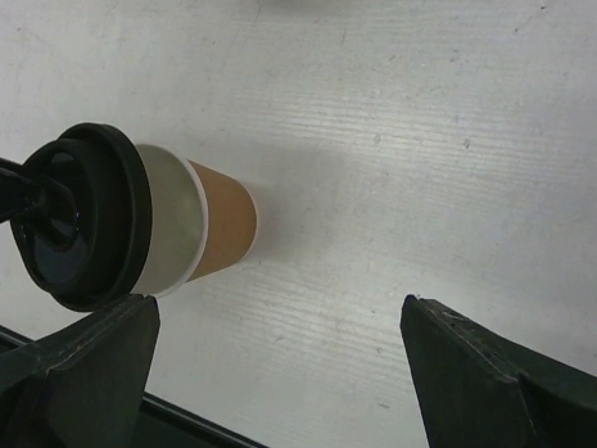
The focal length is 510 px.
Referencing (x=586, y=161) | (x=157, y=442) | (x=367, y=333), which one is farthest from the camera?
(x=157, y=442)

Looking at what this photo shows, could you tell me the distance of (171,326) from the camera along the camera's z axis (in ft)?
1.246

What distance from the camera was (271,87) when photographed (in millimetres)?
347

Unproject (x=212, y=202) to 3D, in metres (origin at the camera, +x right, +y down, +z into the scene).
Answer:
(-0.047, -0.012, 0.274)

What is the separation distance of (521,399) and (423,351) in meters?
0.054

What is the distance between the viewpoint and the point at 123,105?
1.305 feet

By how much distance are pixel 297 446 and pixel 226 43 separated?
0.285 meters

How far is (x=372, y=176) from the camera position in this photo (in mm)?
319

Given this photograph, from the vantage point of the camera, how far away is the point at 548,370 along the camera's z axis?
8.8 centimetres

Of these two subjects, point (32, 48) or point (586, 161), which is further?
point (32, 48)

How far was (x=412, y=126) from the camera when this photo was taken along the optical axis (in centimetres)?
30.9

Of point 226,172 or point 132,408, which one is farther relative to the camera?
point 226,172

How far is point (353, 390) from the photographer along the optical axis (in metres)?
0.324

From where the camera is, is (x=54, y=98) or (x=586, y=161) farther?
(x=54, y=98)

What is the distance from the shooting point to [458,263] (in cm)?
29.9

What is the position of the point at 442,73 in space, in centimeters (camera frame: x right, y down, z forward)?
(8.5, -9.0, 30.2)

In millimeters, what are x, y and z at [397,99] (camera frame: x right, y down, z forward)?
(61, -77, 313)

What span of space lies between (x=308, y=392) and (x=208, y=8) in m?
0.281

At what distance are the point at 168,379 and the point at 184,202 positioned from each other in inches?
7.19

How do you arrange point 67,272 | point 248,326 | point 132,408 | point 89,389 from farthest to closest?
point 248,326
point 67,272
point 132,408
point 89,389

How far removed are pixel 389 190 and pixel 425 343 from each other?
0.192 metres

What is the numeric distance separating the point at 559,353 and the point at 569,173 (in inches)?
3.85

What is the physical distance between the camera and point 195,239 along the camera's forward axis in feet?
0.861
